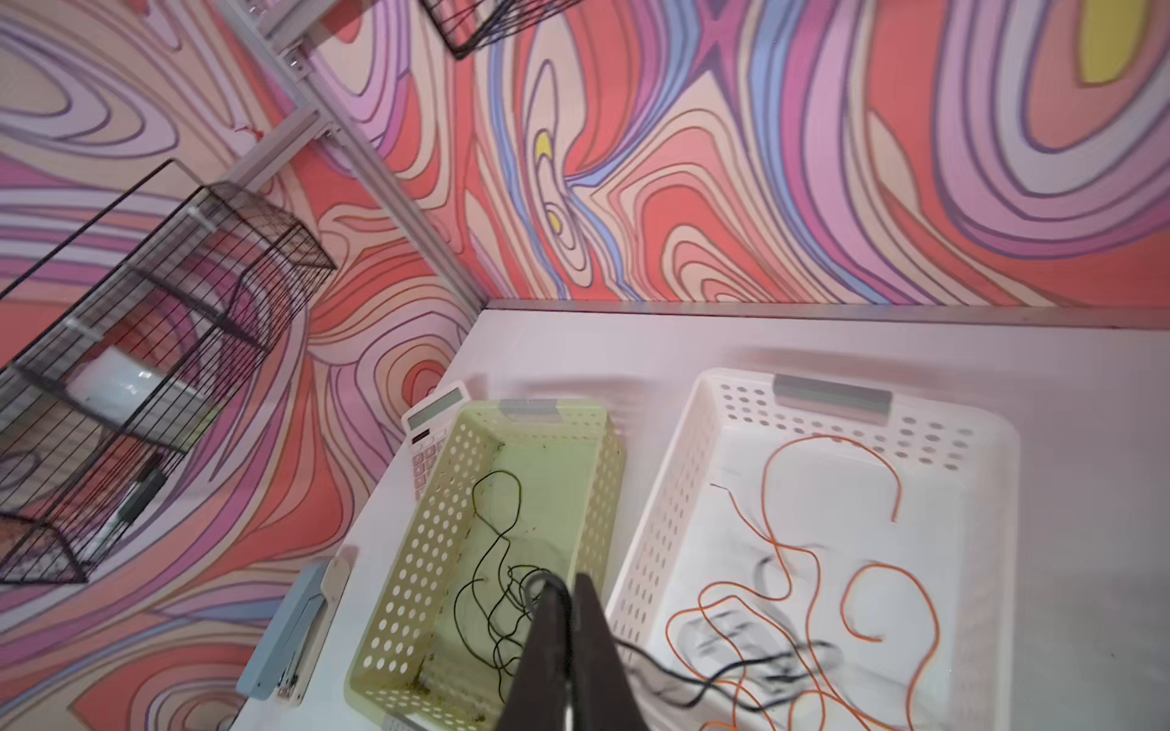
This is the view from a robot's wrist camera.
Operator: Do you know how wide the grey stapler is? Tell me briefly.
Robot: The breadth of the grey stapler is about 6.7 centimeters.
Operator: Is the white basket seen at <952, 448> or the grey stapler the nearer one? Answer in a sentence.
Robot: Depth-wise, of the white basket seen at <952, 448> and the grey stapler, the nearer is the white basket.
Operator: Can you tell how far the pale green basket seen at <416, 674> is from the camera? Answer in a sentence.
Robot: The depth of the pale green basket seen at <416, 674> is 43.6 centimeters.
Operator: What's the camera depth reading for the calculator? Tell me briefly.
Robot: The calculator lies at roughly 62.6 centimeters from the camera.
